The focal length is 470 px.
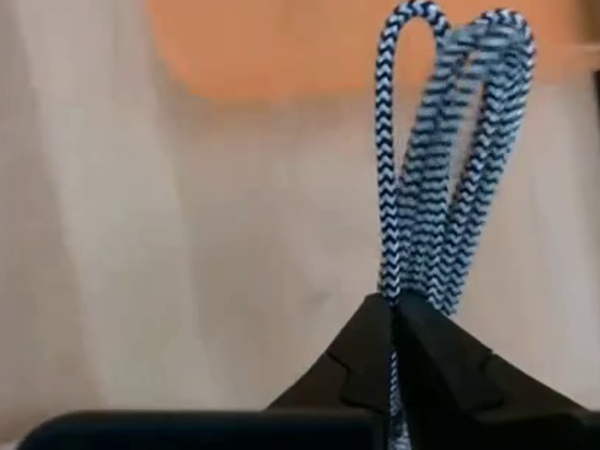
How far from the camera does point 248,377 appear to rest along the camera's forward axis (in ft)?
0.710

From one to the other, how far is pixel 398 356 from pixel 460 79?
0.056 m

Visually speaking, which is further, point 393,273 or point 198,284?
point 198,284

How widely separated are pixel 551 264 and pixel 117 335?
0.229 m

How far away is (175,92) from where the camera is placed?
0.210 meters

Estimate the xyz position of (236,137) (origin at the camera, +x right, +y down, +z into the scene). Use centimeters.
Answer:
(-2.8, -3.9, 21.6)

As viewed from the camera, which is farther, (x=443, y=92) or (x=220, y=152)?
(x=220, y=152)

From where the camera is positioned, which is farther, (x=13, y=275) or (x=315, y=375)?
(x=13, y=275)

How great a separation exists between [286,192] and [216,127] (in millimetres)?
42

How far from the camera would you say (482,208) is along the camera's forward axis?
0.330 feet

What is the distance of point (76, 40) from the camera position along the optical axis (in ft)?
0.656

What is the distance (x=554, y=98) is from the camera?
0.262m

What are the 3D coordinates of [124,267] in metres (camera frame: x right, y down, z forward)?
(-0.072, 0.018, 0.204)

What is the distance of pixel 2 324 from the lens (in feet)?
0.632

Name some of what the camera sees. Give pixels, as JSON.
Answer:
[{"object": "black-and-white braided cable", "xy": [436, 128]}]

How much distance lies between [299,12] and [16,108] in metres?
0.125

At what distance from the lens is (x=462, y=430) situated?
58 mm

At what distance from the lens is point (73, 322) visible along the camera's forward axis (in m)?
0.199
